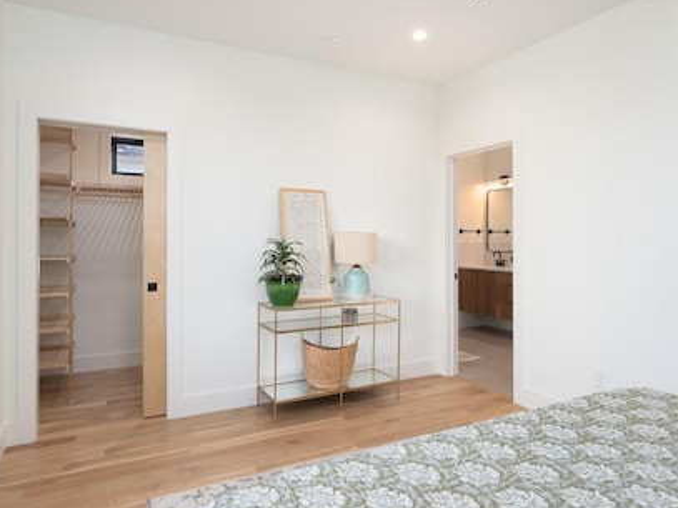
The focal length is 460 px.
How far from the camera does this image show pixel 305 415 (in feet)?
11.2

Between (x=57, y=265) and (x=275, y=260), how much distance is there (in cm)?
212

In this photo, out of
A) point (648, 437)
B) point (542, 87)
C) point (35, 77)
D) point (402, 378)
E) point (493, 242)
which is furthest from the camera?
point (493, 242)

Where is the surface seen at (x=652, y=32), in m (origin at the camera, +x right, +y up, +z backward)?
(1.91, 1.36, -2.78)

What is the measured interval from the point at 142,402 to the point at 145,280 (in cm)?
98

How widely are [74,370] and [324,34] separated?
3.74 meters

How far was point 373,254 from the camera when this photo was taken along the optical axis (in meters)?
3.69

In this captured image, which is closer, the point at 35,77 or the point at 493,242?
the point at 35,77

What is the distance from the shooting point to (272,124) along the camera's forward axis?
12.0 ft

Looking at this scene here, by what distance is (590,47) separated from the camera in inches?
123

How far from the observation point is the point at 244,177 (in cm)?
356

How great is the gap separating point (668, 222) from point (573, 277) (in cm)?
70

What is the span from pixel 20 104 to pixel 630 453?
3.62 meters

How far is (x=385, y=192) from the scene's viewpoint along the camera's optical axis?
4.19 m

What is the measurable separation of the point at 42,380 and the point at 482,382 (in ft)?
13.0

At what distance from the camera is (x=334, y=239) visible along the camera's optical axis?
3.80 metres

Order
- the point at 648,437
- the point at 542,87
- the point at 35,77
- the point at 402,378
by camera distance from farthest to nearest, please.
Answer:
1. the point at 402,378
2. the point at 542,87
3. the point at 35,77
4. the point at 648,437

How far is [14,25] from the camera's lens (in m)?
2.85

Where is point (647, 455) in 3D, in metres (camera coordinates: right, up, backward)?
(0.93, -0.61, -1.41)

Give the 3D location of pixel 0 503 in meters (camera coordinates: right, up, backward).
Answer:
(-1.64, -1.21, -2.23)

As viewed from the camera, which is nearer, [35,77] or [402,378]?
[35,77]

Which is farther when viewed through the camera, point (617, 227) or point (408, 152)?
point (408, 152)

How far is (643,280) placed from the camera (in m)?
2.87
